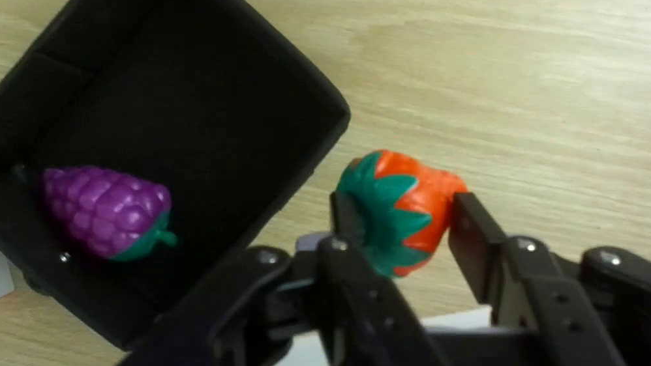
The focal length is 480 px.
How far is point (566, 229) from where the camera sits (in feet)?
0.930

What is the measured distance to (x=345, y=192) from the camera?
165mm

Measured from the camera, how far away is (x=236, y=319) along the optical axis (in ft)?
0.320

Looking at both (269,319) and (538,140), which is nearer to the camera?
(269,319)

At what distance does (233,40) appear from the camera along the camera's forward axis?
0.277 meters

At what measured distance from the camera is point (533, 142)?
0.279 metres

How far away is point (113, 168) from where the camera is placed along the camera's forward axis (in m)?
0.287

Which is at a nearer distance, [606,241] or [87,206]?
[87,206]

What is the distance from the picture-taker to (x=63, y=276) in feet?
0.795

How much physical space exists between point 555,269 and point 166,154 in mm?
230

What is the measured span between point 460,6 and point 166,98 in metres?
0.180

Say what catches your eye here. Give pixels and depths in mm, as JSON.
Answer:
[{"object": "black box", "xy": [197, 86], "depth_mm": 281}]

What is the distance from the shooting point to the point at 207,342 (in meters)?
0.090

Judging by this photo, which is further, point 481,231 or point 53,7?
point 53,7

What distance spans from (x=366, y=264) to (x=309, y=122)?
174 millimetres

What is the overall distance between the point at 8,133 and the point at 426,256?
0.765ft

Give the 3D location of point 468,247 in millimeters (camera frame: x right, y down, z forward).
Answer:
(46, 21, 156)

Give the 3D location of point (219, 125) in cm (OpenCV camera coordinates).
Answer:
(-6.3, -3.4, 28.2)
